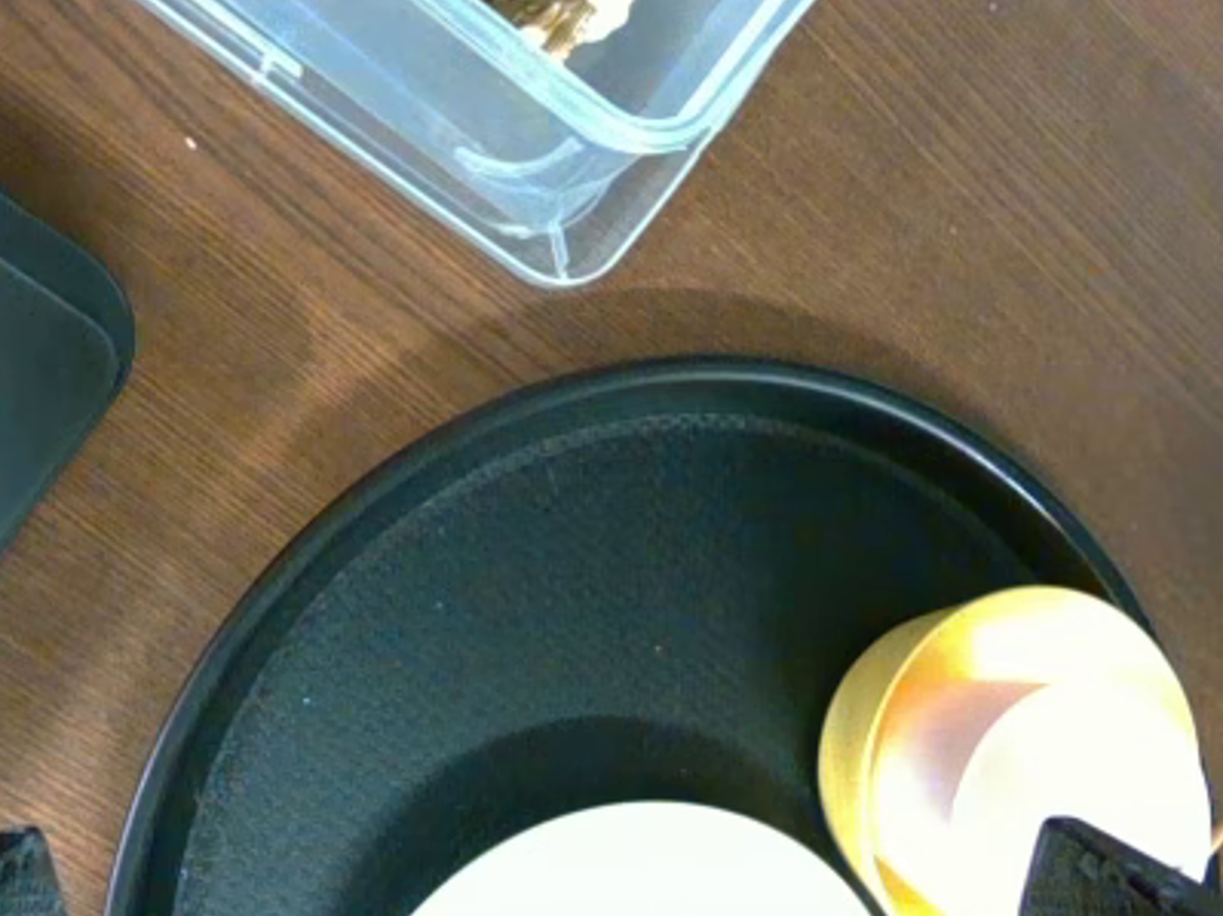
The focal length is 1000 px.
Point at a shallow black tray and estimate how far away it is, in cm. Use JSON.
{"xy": [559, 626], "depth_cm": 30.8}
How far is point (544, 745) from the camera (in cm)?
30.6
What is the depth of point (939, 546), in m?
0.34
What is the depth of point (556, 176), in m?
0.31
